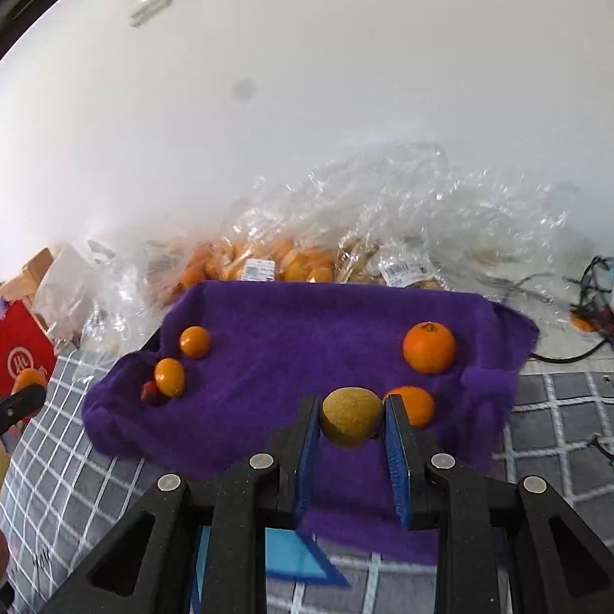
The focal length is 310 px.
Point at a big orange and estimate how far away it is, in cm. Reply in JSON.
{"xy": [430, 344], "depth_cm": 22.5}
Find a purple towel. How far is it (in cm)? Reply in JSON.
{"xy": [286, 342], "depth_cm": 29.2}
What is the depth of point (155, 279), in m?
0.35
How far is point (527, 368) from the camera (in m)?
0.23
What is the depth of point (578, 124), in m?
0.25
